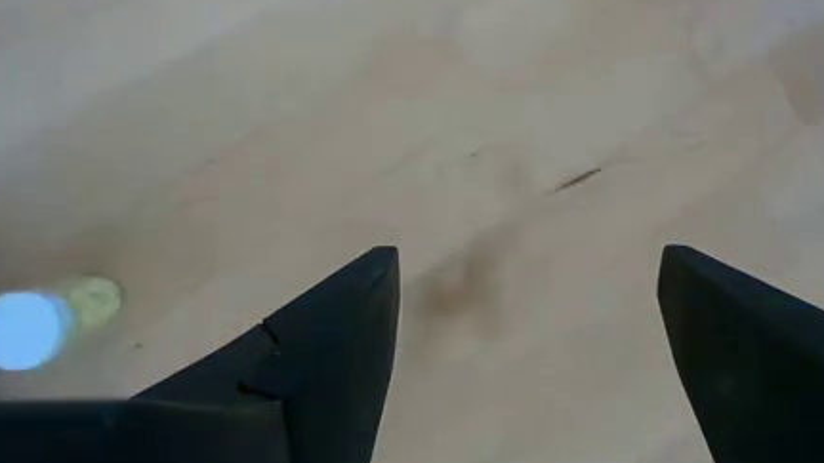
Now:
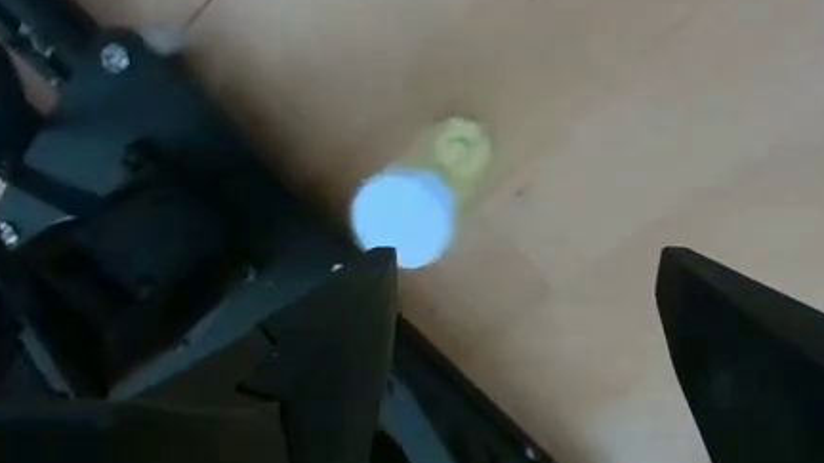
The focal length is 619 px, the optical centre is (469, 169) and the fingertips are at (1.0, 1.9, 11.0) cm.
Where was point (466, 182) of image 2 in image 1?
[89, 326]
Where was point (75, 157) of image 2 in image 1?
out of view
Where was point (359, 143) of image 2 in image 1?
[3, 281]
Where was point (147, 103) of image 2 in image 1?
out of view
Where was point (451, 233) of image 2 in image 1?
[55, 351]
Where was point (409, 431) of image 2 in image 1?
out of view
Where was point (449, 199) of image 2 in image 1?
[66, 318]
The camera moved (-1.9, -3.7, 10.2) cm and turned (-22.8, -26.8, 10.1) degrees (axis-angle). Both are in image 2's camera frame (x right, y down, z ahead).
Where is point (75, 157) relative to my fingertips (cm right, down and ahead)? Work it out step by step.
Same point in image 1: out of view, so can't triangulate
Depth by eye ~ 22.4 cm
Right of the camera = (x - centre x) * depth / focal length = (75 - 469) * 22.4 / 619 = -14.3 cm
Down from the camera = (y - centre y) * depth / focal length = (157 - 169) * 22.4 / 619 = -0.4 cm
Offset = (right, down, depth) - fingertips = (-14.3, -0.4, 22.4) - (1.0, 1.9, 11.0) = (-15.3, -2.3, 11.4) cm
Would the fingertips close on that exact spot? no
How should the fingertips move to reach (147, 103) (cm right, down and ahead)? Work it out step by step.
Same point in image 1: out of view, so can't triangulate
Depth by eye ~ 21.3 cm
Right of the camera = (x - centre x) * depth / focal length = (147 - 469) * 21.3 / 619 = -11.1 cm
Down from the camera = (y - centre y) * depth / focal length = (103 - 169) * 21.3 / 619 = -2.3 cm
Offset = (right, down, depth) - fingertips = (-11.1, -2.3, 21.3) - (1.0, 1.9, 11.0) = (-12.1, -4.2, 10.3) cm
Would the fingertips close on that exact spot? no
